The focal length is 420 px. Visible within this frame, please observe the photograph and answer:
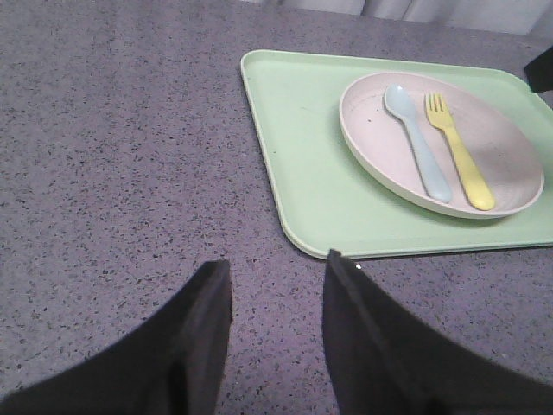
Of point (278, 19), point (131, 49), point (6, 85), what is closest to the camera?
point (6, 85)

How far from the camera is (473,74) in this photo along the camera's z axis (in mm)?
551

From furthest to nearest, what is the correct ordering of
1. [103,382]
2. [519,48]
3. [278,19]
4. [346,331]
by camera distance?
[519,48]
[278,19]
[346,331]
[103,382]

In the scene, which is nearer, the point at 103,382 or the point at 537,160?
the point at 103,382

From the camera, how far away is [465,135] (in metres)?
0.45

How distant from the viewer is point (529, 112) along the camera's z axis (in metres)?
0.52

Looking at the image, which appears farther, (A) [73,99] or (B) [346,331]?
(A) [73,99]

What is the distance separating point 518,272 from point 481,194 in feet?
0.23

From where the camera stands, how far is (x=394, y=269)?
31.9 centimetres

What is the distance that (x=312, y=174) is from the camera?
367 mm

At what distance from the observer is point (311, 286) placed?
0.29m

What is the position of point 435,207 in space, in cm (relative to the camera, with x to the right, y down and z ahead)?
(12.8, 1.5, 34.4)

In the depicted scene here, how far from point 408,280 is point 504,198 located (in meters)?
0.14

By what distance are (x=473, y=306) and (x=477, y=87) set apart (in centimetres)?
32.6

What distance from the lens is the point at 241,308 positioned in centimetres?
27.2

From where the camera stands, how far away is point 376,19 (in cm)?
61.6

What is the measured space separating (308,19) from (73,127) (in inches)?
13.91

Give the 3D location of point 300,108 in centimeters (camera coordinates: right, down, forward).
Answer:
(2.3, -8.0, 42.7)

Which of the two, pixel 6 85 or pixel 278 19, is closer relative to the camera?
pixel 6 85

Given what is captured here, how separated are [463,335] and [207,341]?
25.8 cm

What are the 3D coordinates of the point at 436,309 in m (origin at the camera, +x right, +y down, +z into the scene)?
(0.114, 0.087, 0.303)

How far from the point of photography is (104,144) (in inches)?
13.42

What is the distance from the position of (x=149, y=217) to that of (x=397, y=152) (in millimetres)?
237
